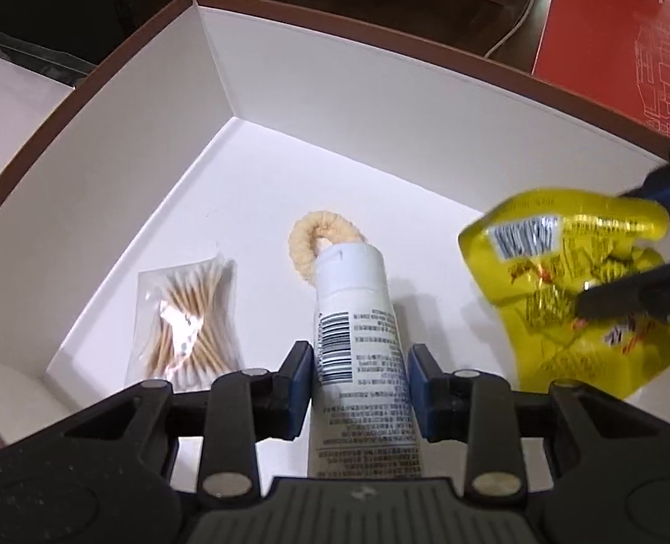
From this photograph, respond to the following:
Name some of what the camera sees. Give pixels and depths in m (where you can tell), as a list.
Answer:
- crumpled yellow snack packet (570, 291): 0.148 m
- white tube (356, 318): 0.151 m
- red mat (649, 34): 0.480 m
- cream hair tie (309, 238)

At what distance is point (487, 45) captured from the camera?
4.645 feet

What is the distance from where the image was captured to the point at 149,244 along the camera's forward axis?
0.290m

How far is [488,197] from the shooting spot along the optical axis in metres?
0.261

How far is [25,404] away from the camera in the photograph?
7.51 inches

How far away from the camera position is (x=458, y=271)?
266 mm

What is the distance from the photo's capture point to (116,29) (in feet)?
2.713

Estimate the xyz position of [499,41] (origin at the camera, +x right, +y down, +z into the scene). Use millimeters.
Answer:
(579, -820, 1418)

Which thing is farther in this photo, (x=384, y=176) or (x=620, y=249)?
(x=384, y=176)

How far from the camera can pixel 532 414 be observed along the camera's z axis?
9.3 centimetres

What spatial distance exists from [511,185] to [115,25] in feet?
3.119

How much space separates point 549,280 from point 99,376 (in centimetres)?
25.2

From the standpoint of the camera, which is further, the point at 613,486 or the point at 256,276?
the point at 256,276

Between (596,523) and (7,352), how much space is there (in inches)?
11.19

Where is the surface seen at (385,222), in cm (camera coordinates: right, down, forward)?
(3.1, -3.1, 28.3)

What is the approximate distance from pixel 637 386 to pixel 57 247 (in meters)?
0.298

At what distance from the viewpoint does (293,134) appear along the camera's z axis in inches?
12.32

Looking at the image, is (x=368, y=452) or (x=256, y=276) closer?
(x=368, y=452)
